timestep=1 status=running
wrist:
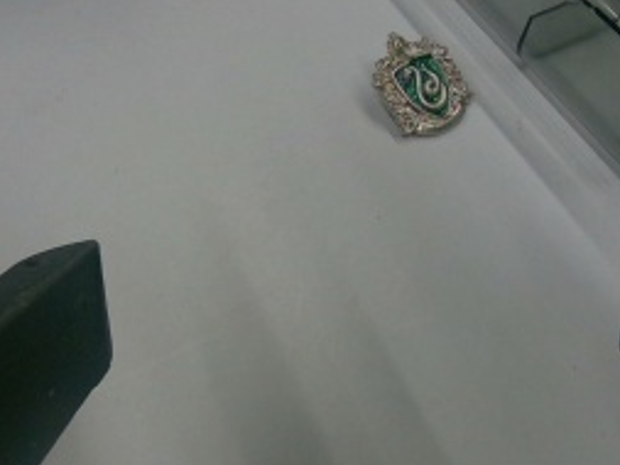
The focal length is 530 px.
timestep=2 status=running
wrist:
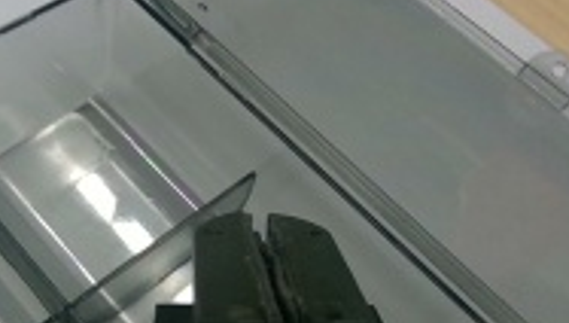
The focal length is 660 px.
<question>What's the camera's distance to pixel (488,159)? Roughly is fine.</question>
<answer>~23 cm</answer>
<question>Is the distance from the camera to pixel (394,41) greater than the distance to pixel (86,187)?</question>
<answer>yes</answer>
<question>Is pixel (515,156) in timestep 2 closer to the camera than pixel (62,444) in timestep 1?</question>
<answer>no</answer>
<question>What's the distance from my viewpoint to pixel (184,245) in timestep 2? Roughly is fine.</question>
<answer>~17 cm</answer>
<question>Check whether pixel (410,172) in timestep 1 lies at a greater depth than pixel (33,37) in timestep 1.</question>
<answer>no</answer>
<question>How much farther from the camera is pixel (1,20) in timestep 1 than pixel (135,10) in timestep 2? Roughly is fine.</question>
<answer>5 cm</answer>
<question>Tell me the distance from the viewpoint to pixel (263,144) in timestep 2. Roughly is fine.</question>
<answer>~19 cm</answer>
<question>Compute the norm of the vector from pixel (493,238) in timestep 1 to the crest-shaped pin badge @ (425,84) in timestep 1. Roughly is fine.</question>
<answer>~6 cm</answer>
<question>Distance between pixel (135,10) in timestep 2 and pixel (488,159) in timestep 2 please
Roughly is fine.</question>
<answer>~12 cm</answer>
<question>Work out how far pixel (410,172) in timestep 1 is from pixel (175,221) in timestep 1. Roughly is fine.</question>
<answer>~8 cm</answer>
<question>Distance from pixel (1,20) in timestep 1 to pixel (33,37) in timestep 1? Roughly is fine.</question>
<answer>~2 cm</answer>
